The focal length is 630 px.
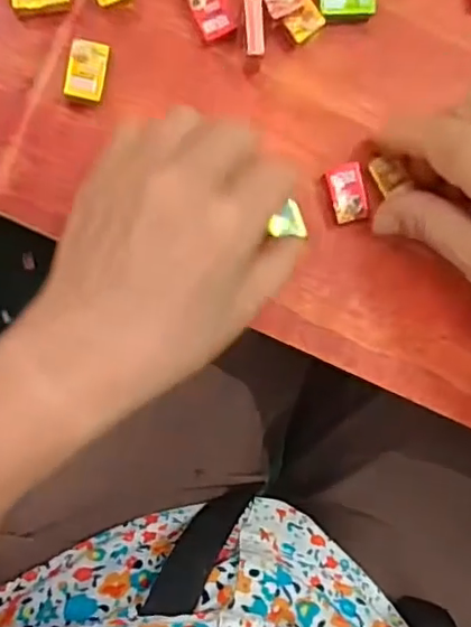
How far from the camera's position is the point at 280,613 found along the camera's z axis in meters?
0.30

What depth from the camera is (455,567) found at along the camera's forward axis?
365 millimetres

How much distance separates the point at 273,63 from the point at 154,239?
0.14 m

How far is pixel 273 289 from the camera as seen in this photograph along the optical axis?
0.27 meters

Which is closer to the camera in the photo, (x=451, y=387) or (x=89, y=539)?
(x=451, y=387)

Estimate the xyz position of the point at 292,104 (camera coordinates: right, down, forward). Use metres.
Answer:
(0.027, -0.097, 0.311)

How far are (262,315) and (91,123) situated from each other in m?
0.12

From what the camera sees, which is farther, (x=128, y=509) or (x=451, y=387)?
(x=128, y=509)

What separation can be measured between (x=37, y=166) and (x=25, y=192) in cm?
1.3

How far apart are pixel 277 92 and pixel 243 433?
7.19 inches

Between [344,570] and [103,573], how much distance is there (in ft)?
0.47

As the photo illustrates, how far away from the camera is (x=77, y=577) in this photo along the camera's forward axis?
325 millimetres

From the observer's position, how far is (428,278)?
31.4 centimetres

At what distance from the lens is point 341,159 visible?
1.016 feet

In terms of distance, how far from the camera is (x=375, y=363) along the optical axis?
30.6cm

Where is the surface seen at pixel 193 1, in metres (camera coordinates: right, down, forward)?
(-0.019, -0.137, 0.298)

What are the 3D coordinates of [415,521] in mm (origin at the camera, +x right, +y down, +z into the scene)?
(106, 124, 360)

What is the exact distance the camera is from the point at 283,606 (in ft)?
1.01

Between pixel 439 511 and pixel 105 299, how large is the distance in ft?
0.81

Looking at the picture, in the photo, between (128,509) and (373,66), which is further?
(128,509)

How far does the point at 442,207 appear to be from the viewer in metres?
0.28
